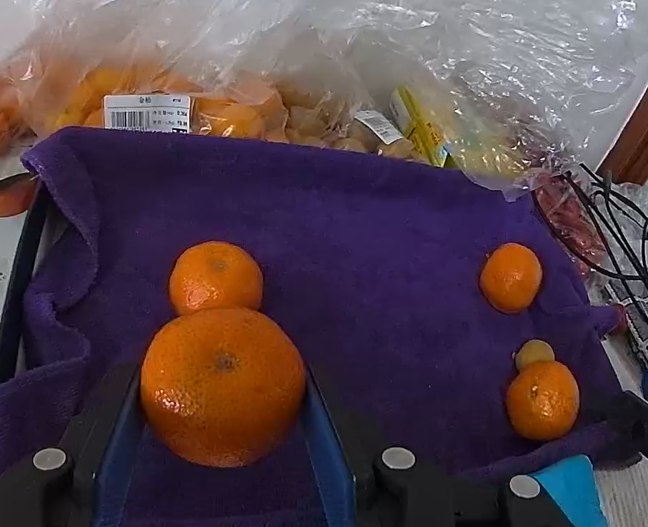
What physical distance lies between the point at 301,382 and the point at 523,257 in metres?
0.205

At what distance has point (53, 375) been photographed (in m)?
0.133

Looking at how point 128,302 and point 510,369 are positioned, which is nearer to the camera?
point 128,302

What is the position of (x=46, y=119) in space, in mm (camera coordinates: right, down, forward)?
(-164, -90, 218)

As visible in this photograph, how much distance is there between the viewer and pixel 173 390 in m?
0.092

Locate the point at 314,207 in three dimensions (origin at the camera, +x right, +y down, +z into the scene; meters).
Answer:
(-0.005, -0.035, 0.277)

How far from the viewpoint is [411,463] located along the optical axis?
3.06 inches

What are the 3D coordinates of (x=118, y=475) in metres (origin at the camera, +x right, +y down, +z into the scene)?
(-0.038, 0.042, 0.072)

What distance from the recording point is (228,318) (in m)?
0.106

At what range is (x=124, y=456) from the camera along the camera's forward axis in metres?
0.077

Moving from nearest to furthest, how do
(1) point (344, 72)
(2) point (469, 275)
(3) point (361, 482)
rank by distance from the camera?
(3) point (361, 482) → (1) point (344, 72) → (2) point (469, 275)

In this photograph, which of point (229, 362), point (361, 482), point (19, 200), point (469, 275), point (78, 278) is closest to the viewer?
point (361, 482)

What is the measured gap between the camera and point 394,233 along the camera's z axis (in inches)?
11.38

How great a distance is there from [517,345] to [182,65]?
26.0 centimetres

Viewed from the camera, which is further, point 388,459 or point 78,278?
point 78,278

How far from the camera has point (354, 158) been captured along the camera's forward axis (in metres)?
0.275

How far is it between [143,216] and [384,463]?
0.192 meters

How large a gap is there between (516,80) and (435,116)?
0.071 metres

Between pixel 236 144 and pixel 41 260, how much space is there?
12.8 cm

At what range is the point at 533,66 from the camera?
203 mm

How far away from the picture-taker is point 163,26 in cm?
19.3

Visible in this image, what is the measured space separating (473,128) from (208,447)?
0.235 meters

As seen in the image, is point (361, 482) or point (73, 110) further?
point (73, 110)
